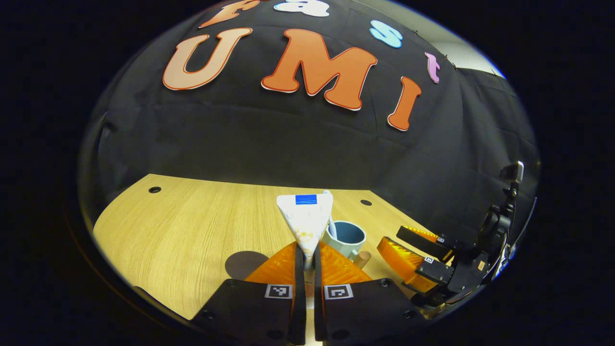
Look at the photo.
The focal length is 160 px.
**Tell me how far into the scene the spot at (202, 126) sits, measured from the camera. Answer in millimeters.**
406 mm

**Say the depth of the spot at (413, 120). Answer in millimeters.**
620 mm

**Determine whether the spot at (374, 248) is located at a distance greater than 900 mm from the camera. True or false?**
False

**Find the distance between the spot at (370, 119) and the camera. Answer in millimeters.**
564 mm

